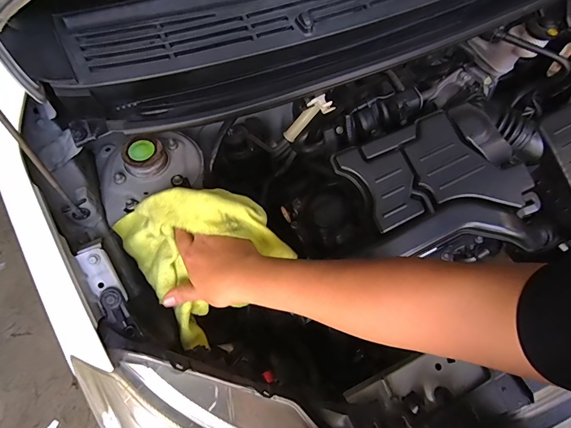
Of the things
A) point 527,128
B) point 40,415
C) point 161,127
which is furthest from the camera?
point 40,415

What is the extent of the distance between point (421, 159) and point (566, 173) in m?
0.26

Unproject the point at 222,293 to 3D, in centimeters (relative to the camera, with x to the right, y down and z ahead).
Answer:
(-7.5, 9.4, 41.7)

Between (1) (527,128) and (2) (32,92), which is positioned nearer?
(2) (32,92)

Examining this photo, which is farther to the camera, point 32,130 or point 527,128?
point 527,128

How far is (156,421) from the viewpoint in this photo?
421 millimetres

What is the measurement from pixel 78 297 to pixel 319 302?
0.953ft

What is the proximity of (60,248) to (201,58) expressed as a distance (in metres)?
0.31

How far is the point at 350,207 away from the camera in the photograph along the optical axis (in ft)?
1.91

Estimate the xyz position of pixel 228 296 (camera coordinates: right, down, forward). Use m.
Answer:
(-0.067, 0.097, 0.415)

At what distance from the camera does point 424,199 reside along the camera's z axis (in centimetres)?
54.0

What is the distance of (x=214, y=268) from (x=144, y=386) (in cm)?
16.6

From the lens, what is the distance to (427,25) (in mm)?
578

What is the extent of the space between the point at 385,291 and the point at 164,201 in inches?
11.88

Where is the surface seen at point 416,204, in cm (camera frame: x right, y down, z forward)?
(19.8, -1.5, 53.5)

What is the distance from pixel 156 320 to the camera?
0.59 m

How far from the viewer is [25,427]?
1.20 m

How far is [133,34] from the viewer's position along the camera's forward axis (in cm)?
49.3

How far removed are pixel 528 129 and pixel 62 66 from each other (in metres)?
0.72

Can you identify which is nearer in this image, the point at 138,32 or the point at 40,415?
the point at 138,32

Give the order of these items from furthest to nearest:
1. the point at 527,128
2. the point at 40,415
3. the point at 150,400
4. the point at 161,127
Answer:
the point at 40,415, the point at 527,128, the point at 161,127, the point at 150,400

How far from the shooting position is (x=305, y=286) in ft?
1.22

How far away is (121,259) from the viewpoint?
1.827 feet
